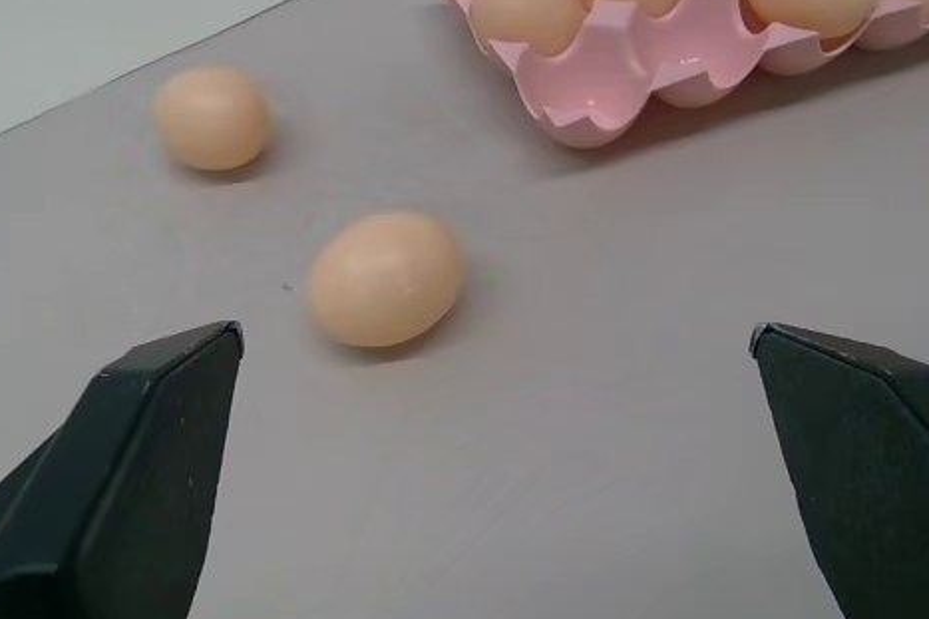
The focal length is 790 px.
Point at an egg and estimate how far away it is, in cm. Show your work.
Position in the image: (386, 281)
Edge pixels: (309, 279), (464, 279)
Apparent span = 464 - 309 = 155 px
Physical span: about 4.5 cm
Distance = focal length * physical span / apparent span = 790 * 4.5 / 155 = 22.9 cm
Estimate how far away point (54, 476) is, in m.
0.065
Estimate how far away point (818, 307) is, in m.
0.232
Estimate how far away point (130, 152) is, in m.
0.314
